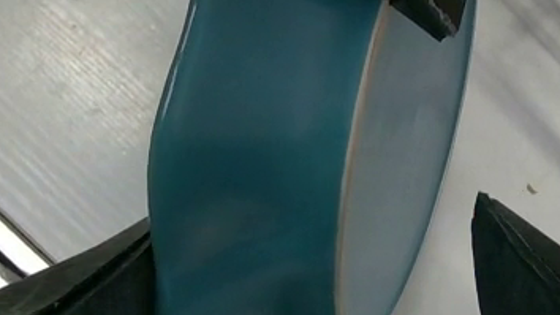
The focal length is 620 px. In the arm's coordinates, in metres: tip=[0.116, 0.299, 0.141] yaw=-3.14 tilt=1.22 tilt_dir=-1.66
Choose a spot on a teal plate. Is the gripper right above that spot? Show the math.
Teal plate: at (309, 114)
Where the gripper would land: (276, 275)
Offset right in the image ~ -0.014 m, after correcting for the viewing angle (in raw pixels, the point is right of the landing spot)
Offset up in the image ~ 0.008 m
Image right, in the arm's axes = (cos(yaw), sin(yaw)) = (cos(-3.14), sin(-3.14)) = (-1.000, -0.002)
Image up, in the arm's axes = (-sin(yaw), cos(yaw)) = (0.002, -1.000)
Move = offset right * image right + offset up * image up = -0.014 * (-1.000, -0.002) + 0.008 * (0.002, -1.000) = (0.014, -0.008) m
New position = tip + move = (0.116, 0.299) + (0.014, -0.008) = (0.130, 0.291) m
Length of the move = sqrt(0.014**2 + (-0.008)**2) = 0.016 m
Lined up (within 0.02 m)? 0.016 < 0.02, so yes
